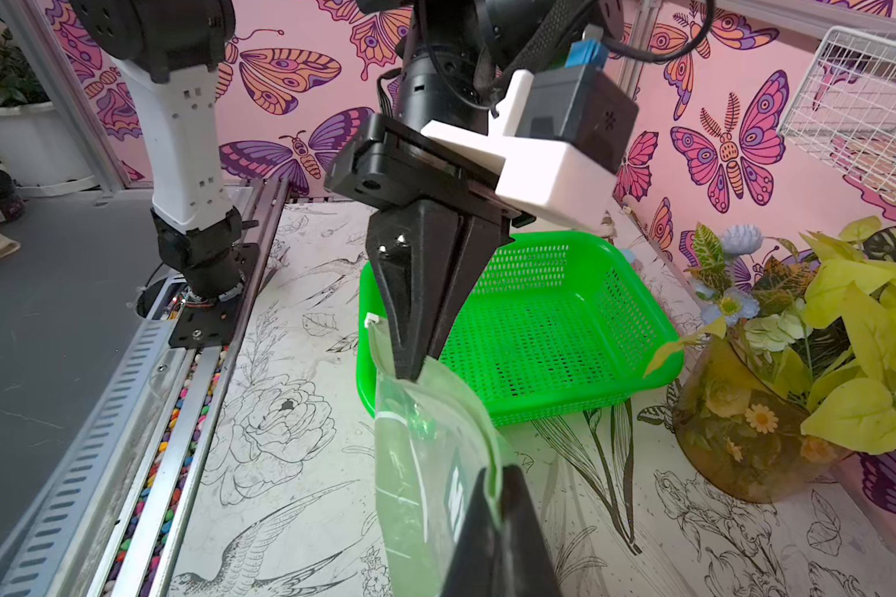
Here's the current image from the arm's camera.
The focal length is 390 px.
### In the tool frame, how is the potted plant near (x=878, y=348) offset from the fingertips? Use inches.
Right by 10.3 in; down by 3.0 in; forward by 6.1 in

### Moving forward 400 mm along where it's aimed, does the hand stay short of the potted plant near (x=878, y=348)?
No

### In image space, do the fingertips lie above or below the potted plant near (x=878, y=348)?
Below

